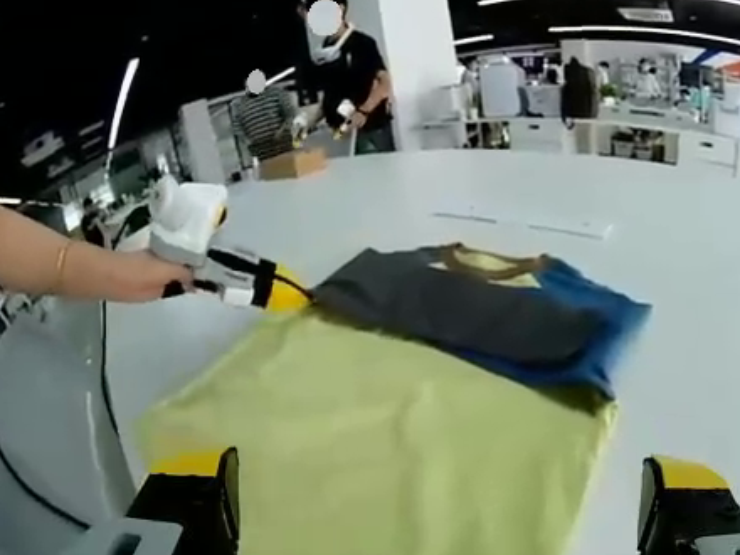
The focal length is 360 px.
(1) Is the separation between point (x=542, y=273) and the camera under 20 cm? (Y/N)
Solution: N.
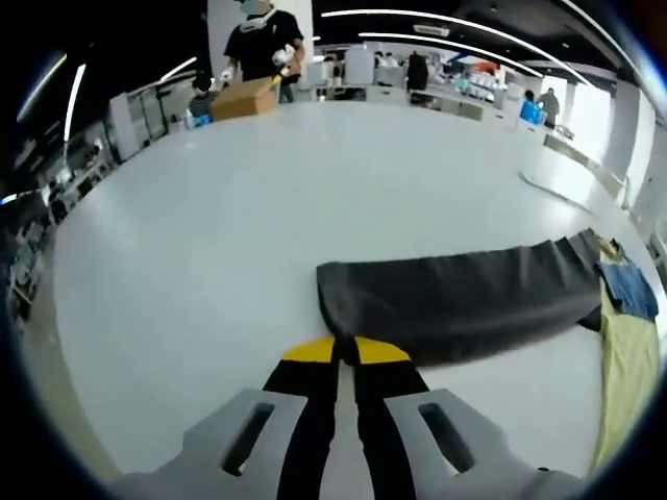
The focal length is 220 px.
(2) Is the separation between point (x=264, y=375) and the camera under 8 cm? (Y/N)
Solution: N.
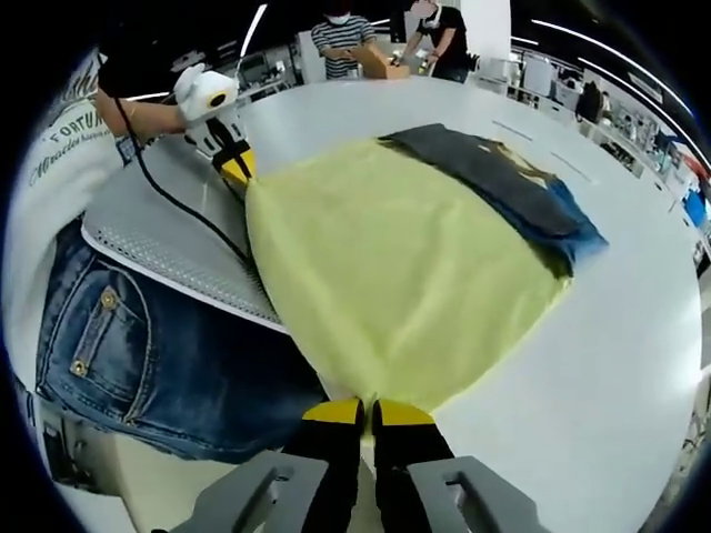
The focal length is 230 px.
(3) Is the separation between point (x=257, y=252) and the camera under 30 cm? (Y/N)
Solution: Y.
